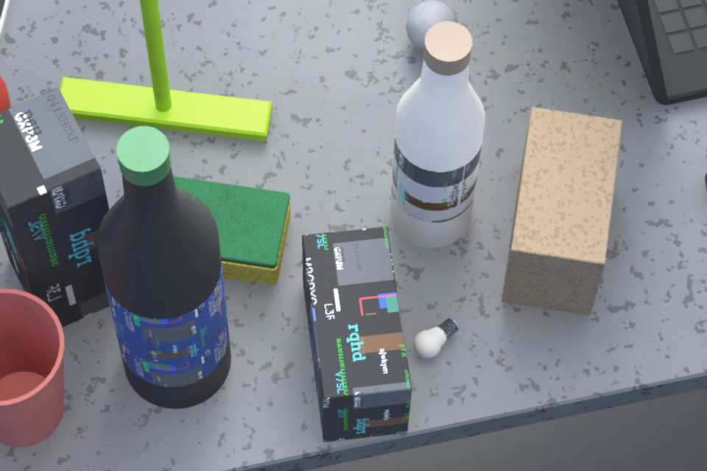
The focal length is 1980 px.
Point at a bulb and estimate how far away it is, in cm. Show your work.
Position in the image: (434, 338)
Edge pixels: (417, 353), (452, 318)
Span in pixels = √((452 − 417)² + (353 − 318)²) = 49 px
True span ≈ 3.6 cm
Depth = focal length × true span / span in pixels = 1980 × 3.6 / 49 = 145.5 cm
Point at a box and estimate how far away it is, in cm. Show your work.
Position in the image: (563, 211)
Edge pixels: (549, 309), (577, 113)
Span in pixels = √((577 − 549)² + (309 − 113)²) = 198 px
True span ≈ 14.1 cm
Depth = focal length × true span / span in pixels = 1980 × 14.1 / 198 = 141.0 cm
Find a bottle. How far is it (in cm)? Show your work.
Position in the image: (164, 280)
Edge pixels: (103, 273), (221, 260)
Span in pixels = √((221 − 103)² + (273 − 260)²) = 119 px
True span ≈ 7.4 cm
Depth = focal length × true span / span in pixels = 1980 × 7.4 / 119 = 123.1 cm
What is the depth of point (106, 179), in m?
1.462
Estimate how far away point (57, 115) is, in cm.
126.4
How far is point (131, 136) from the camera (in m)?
1.133
